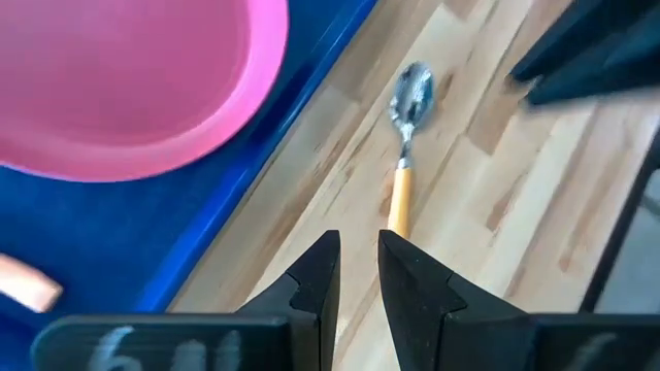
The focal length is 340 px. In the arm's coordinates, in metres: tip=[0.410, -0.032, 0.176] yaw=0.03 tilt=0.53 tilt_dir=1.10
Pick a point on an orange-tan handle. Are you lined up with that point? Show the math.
Orange-tan handle: at (399, 207)
Where the gripper would land: (286, 233)
Error right in the image ≈ 0.103 m
Error up in the image ≈ 0.023 m
Image right, in the arm's axes = (cos(yaw), sin(yaw)) = (cos(0.03), sin(0.03)) = (1.000, 0.030)
Image up, in the arm's axes = (-sin(yaw), cos(yaw)) = (-0.030, 1.000)
Move = error right × image right + error up × image up = 0.103 × (1.000, 0.030) + 0.023 × (-0.030, 1.000) = (0.102, 0.026) m
Target = tip + move = (0.410, -0.032) + (0.102, 0.026) = (0.512, -0.006) m
Distance to move = √(0.102² + 0.026²) = 0.105 m
Lined up (within 0.02 m)? 0.105 ≥ 0.02, so no
